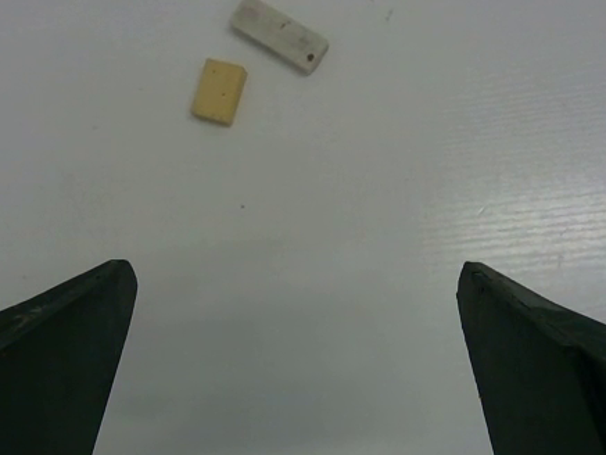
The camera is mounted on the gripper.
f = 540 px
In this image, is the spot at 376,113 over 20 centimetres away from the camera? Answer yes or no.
Yes
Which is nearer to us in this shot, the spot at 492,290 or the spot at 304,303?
The spot at 492,290
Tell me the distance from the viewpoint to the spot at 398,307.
28.3 centimetres
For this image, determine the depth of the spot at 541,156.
27.8 centimetres
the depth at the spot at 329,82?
29.7 centimetres
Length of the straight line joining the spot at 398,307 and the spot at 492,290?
16.4 centimetres
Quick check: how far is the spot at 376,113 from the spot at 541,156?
8.9 centimetres
